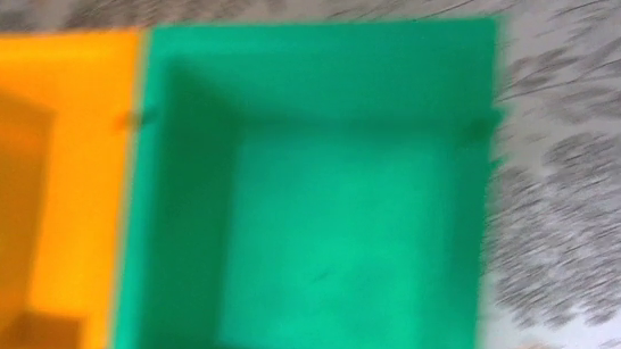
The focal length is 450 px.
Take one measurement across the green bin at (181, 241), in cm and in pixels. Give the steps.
Physical size ≈ 11.5 cm
Edge pixels: (127, 224), (480, 264)
Size in the image = √((480 - 127)² + (264 - 224)²) = 355 px
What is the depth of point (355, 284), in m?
0.208
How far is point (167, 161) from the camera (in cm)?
16.6
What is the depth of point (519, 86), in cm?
19.6
